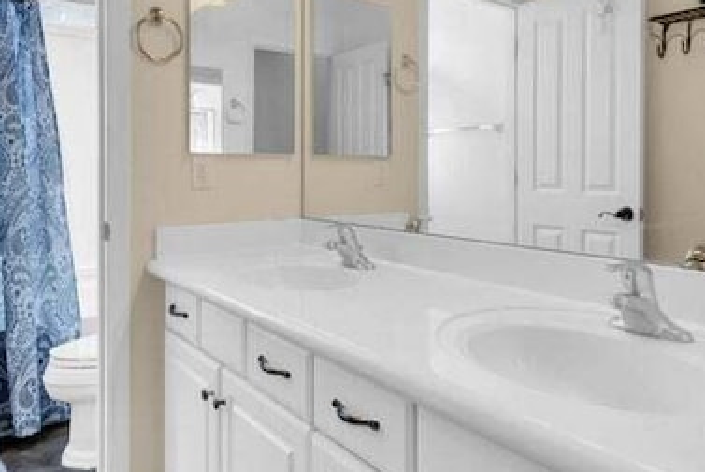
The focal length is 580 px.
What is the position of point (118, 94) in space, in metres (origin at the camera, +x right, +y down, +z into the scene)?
(-0.68, -0.42, 1.74)

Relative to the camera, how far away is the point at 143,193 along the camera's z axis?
1831 millimetres

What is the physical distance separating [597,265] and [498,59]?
0.58m

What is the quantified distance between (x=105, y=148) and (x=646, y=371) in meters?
1.52

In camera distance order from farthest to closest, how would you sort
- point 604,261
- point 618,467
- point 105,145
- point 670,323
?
point 105,145 > point 604,261 > point 670,323 > point 618,467

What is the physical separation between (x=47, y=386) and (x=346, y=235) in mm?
1330

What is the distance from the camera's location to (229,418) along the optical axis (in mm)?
1449

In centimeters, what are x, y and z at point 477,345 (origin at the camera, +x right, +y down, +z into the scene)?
(22, 18, 99)

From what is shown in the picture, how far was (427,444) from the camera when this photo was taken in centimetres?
84

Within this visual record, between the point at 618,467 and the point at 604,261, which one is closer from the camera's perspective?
the point at 618,467

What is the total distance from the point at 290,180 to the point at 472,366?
55.5 inches

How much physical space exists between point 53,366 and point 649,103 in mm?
2192

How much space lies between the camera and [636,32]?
3.60 ft

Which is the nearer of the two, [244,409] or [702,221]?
[702,221]

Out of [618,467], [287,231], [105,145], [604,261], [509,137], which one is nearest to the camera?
[618,467]

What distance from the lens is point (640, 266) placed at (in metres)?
1.00

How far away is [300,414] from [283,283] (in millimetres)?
517

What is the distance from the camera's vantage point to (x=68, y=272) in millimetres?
2689

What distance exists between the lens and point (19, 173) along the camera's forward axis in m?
2.49

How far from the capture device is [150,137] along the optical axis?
5.98ft

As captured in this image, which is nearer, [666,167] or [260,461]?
[666,167]

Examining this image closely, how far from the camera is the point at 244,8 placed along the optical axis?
1941 millimetres

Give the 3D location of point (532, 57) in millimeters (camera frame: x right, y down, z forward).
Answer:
(431, -427, 1311)
